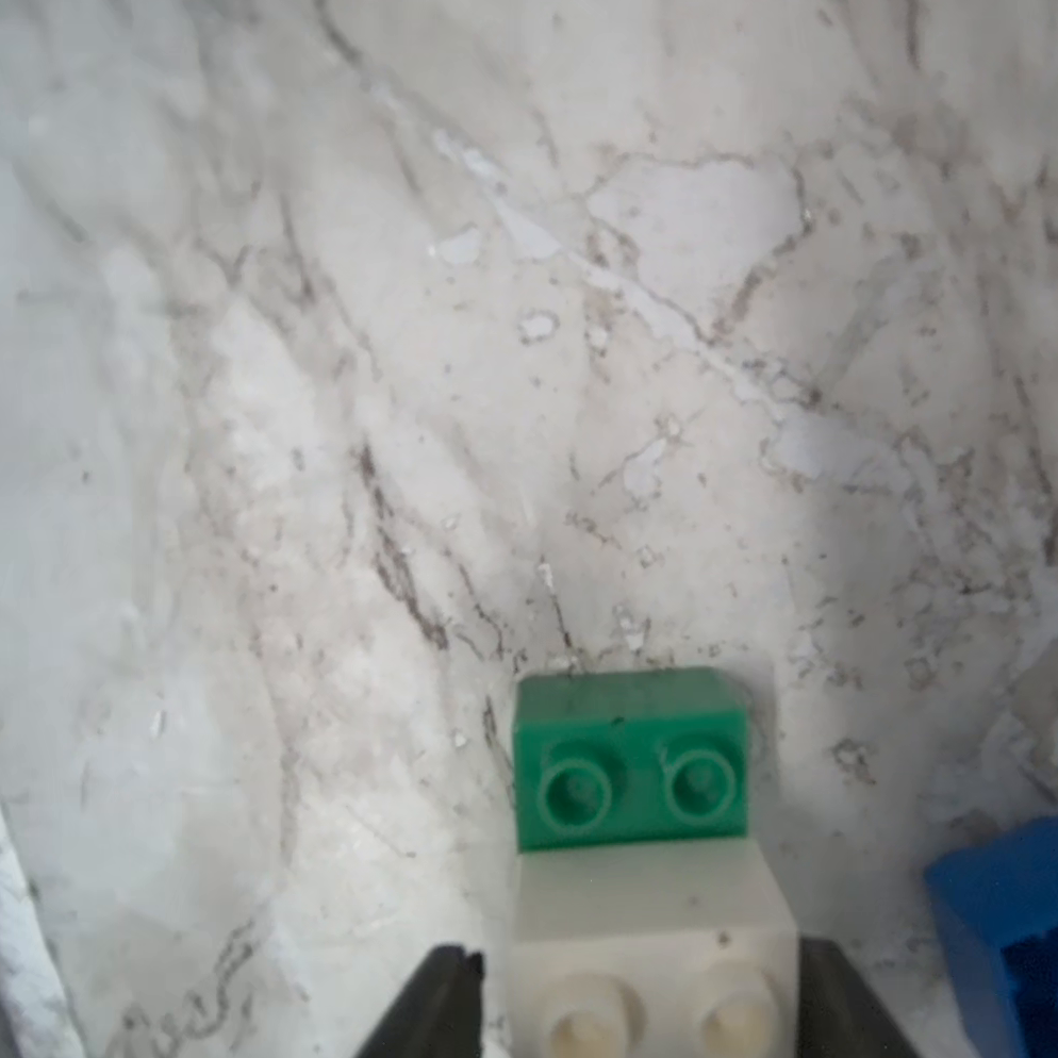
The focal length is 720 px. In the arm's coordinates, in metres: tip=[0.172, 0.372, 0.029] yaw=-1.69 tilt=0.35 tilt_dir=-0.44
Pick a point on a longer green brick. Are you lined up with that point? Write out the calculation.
Longer green brick: pixel (632, 746)
Going straight down, the gripper lands at: (617, 993)
Offset right in the picture ≈ 0.001 m
Offset up in the picture ≈ 0.030 m
Picture right, in the arm's axes = (cos(yaw), sin(yaw)) = (cos(-1.69), sin(-1.69)) = (-0.119, -0.993)
Picture up, in the arm's axes = (-sin(yaw), cos(yaw)) = (0.993, -0.119)
Move = offset right × picture right + offset up × picture up = 0.001 × (-0.119, -0.993) + 0.030 × (0.993, -0.119) = (0.030, -0.005) m
New position = tip + move = (0.172, 0.372) + (0.030, -0.005) = (0.202, 0.367) m
Distance to move = √(0.030² + (-0.005)²) = 0.030 m
Lined up (within 0.02 m)? 0.030 ≥ 0.02, so no
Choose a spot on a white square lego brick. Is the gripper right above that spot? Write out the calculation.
White square lego brick: pixel (654, 964)
Going straight down, the gripper lands at: (617, 993)
Offset right in the picture ≈ 0.001 m
Offset up in the picture ≈ 0.014 m
Picture right, in the arm's axes = (cos(yaw), sin(yaw)) = (cos(-1.69), sin(-1.69)) = (-0.119, -0.993)
Picture up, in the arm's axes = (-sin(yaw), cos(yaw)) = (0.993, -0.119)
Move = offset right × picture right + offset up × picture up = 0.001 × (-0.119, -0.993) + 0.014 × (0.993, -0.119) = (0.014, -0.003) m
New position = tip + move = (0.172, 0.372) + (0.014, -0.003) = (0.186, 0.369) m
Distance to move = √(0.014² + (-0.003)²) = 0.014 m
Lined up (within 0.02 m)? 0.014 < 0.02, so yes
